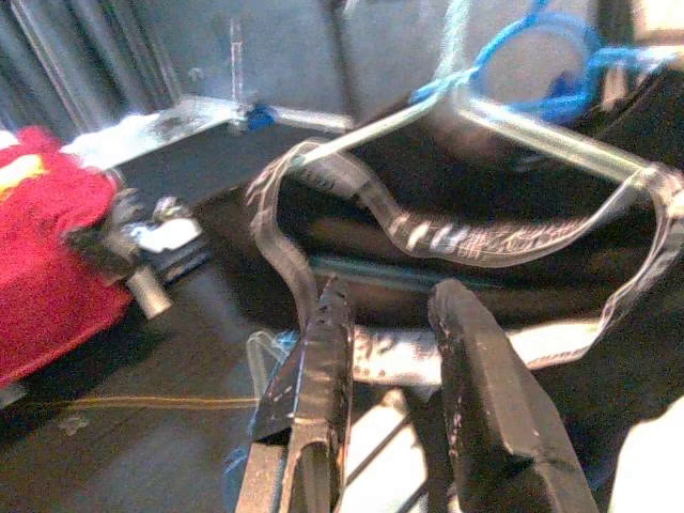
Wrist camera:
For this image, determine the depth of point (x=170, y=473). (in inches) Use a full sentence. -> Point (x=170, y=473) sits 36.0 inches from the camera.
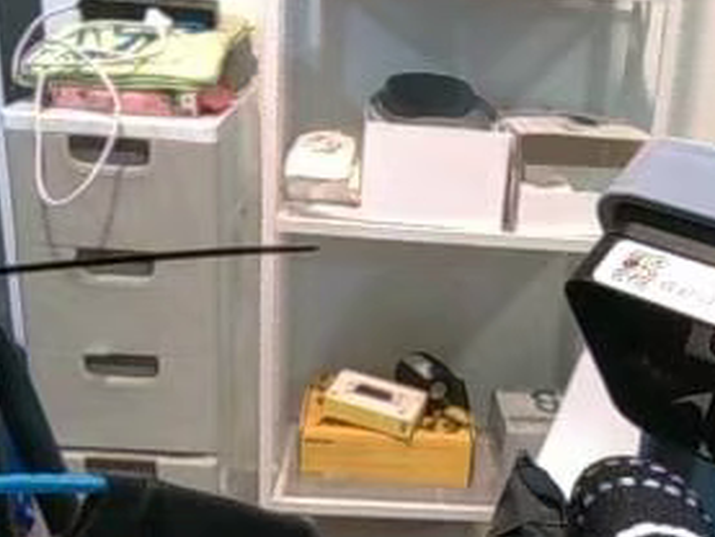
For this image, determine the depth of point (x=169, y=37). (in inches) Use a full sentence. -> Point (x=169, y=37) sits 51.0 inches from the camera.
